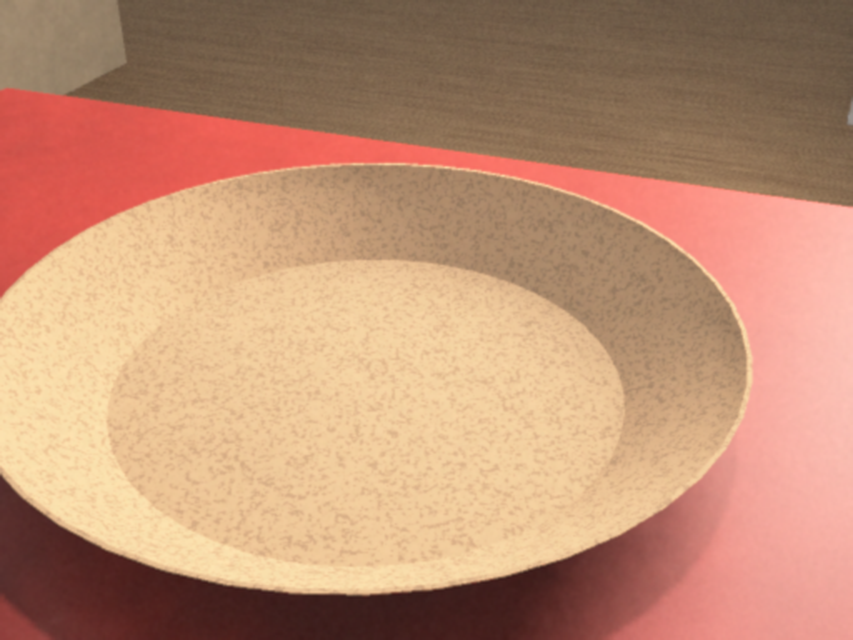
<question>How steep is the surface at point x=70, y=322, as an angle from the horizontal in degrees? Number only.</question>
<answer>38</answer>
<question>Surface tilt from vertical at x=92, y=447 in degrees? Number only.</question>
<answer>55</answer>
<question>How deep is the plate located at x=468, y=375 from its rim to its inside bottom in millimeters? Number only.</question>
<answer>32</answer>
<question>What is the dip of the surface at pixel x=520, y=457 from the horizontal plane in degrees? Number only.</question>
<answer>0</answer>
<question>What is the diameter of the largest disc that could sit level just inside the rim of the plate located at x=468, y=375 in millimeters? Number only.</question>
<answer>276</answer>
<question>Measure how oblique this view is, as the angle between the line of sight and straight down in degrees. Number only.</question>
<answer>58</answer>
